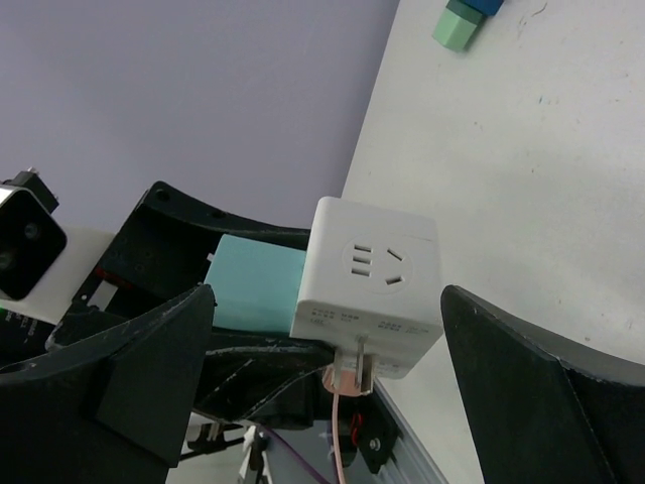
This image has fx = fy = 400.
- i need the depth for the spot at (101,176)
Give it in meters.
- Roughly 0.595 m.
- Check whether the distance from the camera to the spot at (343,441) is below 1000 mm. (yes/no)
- yes
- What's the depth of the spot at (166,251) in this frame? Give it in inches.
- The camera is 8.8 in from the spot at (166,251).
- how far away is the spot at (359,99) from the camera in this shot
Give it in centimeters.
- The spot at (359,99) sits about 68.2 cm away.
